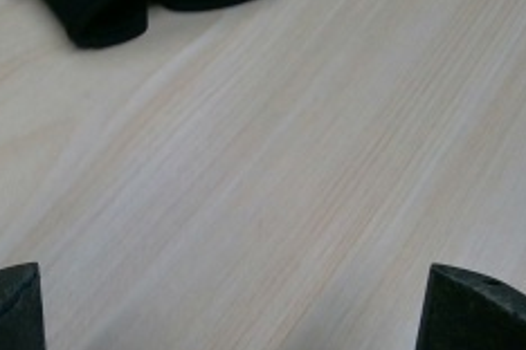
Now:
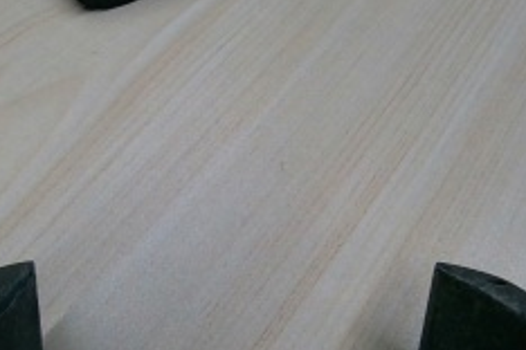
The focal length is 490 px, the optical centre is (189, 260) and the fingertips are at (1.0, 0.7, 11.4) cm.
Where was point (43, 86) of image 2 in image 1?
[36, 128]
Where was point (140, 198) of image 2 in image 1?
[134, 244]
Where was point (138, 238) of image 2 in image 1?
[135, 280]
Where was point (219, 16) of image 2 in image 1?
[208, 63]
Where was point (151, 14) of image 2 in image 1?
[143, 57]
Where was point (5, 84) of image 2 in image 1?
out of view
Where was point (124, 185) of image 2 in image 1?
[119, 230]
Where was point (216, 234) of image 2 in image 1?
[218, 266]
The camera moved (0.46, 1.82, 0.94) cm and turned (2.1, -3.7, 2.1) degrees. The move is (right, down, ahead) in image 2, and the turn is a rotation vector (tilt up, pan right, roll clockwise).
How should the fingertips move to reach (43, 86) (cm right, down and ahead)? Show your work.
In image 1: (36, 128)
Lens distortion: small
Without the rotation = (36, 128) rotated by (-2.1, 3.7, -2.1) degrees = (67, 154)
Disparity in y = 154 − 86 = 68 px
Pixels from centre = 154 − 260 = -106 px
Depth = (focal length × move down − pixels from centre × move ahead) ÷ disparity = (490 × 1.82 − (-106) × 0.94) ÷ 68 = (891.8 − (-99.64)) ÷ 68 = 991.44 ÷ 68 = 14.6 cm
Right of the camera = (x − centre x) × depth ÷ focal length = (43 − 189) × 14.6 ÷ 490 = -4.4 cm
Down from the camera = (y − centre y) × depth ÷ focal length = (86 − 260) × 14.6 ÷ 490 = -5.2 cm
From the fingertips = (right, down, depth) − fingertips = (-4.4, -5.2, 14.6) − (1.0, 0.7, 11.4) = (-5.4, -5.9, 3.2) cm
If I closed now, would that point be between the fingertips? no
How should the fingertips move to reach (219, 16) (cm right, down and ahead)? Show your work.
In image 1: (208, 63)
Lens distortion: small
Without the rotation = (208, 63) rotated by (-2.1, 3.7, -2.1) degrees = (232, 82)
Disparity in y = 82 − 16 = 66 px
Pixels from centre = 82 − 260 = -178 px
Depth = (focal length × move down − pixels from centre × move ahead) ÷ disparity = (490 × 1.82 − (-178) × 0.94) ÷ 66 = (891.8 − (-167.32)) ÷ 66 = 1059.12 ÷ 66 = 16.0 cm
Right of the camera = (x − centre x) × depth ÷ focal length = (219 − 189) × 16.0 ÷ 490 = 1.0 cm
Down from the camera = (y − centre y) × depth ÷ focal length = (16 − 260) × 16.0 ÷ 490 = -8.0 cm
From the fingertips = (right, down, depth) − fingertips = (1.0, -8.0, 16.0) − (1.0, 0.7, 11.4) = (0.0, -8.7, 4.6) cm
If I closed now, would that point be between the fingertips? no
